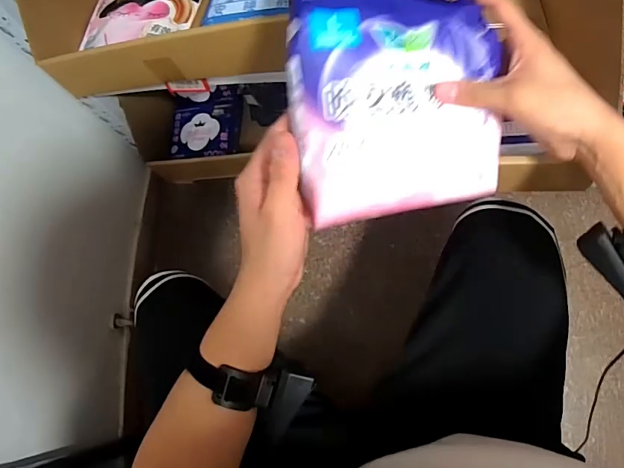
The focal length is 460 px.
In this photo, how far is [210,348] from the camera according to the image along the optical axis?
0.368 m

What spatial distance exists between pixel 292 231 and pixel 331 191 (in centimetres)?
4.2

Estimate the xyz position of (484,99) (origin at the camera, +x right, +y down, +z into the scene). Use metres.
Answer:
(0.120, -0.097, 0.301)

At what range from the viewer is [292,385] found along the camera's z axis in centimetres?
37.9

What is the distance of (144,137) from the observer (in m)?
0.861

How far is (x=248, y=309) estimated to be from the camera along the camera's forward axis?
35.8 centimetres

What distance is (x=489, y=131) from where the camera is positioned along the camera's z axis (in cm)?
33.5

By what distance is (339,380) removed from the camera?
89.1 cm

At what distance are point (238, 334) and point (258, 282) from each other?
51 mm

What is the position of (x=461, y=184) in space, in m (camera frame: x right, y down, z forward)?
(0.117, -0.040, 0.349)

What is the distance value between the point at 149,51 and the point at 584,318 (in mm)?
982

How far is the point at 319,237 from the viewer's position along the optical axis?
3.382ft

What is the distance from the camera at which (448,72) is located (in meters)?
0.313

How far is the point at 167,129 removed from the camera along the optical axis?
3.085 feet

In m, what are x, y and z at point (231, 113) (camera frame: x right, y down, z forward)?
(-0.170, -0.244, 0.914)
